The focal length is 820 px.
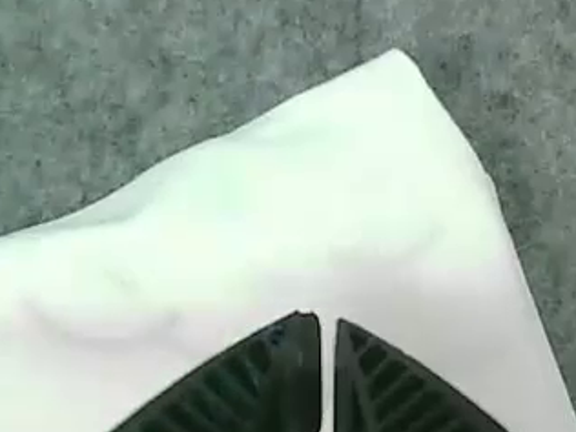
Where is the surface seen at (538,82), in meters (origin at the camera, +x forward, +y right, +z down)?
(0.174, 0.054, -0.029)

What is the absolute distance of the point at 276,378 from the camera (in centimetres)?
11.8

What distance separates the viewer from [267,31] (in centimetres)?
17.0

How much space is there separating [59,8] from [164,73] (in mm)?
23

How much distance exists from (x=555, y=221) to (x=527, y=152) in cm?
1.7

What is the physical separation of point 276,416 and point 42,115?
8.6 cm

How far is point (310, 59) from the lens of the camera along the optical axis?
0.171 metres

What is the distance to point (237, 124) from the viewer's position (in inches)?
6.79

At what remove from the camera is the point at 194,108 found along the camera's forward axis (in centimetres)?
17.2

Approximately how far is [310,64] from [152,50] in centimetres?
3.2

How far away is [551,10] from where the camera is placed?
0.172 metres

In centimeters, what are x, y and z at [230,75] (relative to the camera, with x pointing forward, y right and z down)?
(17.1, -1.2, -2.9)

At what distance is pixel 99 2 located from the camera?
0.551 feet

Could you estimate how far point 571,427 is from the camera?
174 mm

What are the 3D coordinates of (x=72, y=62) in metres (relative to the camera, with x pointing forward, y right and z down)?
(0.169, -0.043, -0.030)

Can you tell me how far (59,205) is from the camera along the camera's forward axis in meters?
0.173

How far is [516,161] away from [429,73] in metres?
0.028
